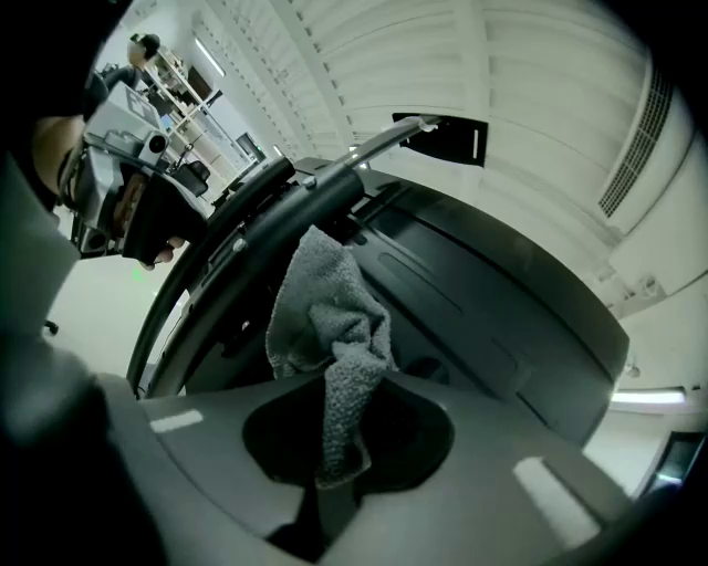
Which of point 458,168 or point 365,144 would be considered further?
point 458,168

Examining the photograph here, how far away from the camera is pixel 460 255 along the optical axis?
0.687 ft

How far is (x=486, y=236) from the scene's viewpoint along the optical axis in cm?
21.9

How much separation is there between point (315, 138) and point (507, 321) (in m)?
3.763

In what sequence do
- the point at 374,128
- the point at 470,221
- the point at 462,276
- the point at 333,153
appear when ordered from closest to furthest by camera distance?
the point at 462,276 → the point at 470,221 → the point at 374,128 → the point at 333,153

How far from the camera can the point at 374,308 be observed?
0.111m

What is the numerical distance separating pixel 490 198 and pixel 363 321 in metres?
1.809

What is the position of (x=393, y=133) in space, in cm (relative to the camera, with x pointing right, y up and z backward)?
(7.1, 27.5, -24.2)

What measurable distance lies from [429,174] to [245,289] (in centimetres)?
204.7

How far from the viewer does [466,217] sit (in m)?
0.248

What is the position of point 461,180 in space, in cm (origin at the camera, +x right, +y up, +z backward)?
(93.1, 88.5, -117.2)

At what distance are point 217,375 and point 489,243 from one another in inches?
18.73

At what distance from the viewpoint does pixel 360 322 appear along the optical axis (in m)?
0.106

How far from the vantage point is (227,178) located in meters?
3.260

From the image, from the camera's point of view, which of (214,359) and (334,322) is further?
(214,359)

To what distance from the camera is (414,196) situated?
30.4 cm

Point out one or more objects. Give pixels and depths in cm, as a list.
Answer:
- grey cloth (326, 333): 10.8 cm

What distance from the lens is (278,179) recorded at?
0.896ft
